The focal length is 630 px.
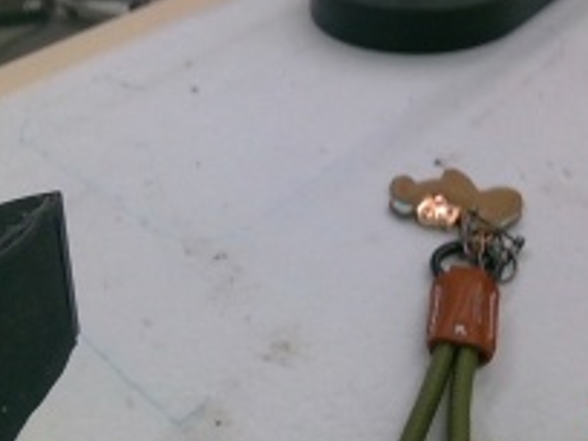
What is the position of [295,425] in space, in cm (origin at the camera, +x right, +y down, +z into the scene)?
(0.1, 6.5, 20.4)

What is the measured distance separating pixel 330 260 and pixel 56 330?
0.588ft

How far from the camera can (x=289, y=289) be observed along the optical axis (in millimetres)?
247

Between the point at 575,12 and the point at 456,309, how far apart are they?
0.964ft

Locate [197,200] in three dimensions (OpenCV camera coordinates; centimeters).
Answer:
(-4.5, -1.0, 29.2)

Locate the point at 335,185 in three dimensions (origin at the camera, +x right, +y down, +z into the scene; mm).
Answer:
(20, -16, 293)

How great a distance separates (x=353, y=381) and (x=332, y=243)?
6.8 centimetres

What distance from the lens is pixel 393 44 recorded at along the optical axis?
381mm

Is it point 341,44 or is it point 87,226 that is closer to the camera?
point 87,226

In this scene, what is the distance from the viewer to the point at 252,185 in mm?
298

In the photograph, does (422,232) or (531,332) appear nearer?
(531,332)

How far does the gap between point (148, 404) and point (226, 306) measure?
0.047 m

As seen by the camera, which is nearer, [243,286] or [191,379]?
[191,379]

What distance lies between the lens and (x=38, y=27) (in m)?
1.889

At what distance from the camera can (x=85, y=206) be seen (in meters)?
0.296

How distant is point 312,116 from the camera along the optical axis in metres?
0.338

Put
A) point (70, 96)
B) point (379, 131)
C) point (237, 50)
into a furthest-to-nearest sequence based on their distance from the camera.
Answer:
point (237, 50)
point (70, 96)
point (379, 131)

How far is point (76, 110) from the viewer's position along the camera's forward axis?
363 mm

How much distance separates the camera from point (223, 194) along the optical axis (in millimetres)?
294

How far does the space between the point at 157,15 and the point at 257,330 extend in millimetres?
358

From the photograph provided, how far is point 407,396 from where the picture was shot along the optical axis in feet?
0.683

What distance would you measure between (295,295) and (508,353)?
3.16 inches

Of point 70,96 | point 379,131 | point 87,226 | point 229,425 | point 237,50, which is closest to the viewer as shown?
point 229,425
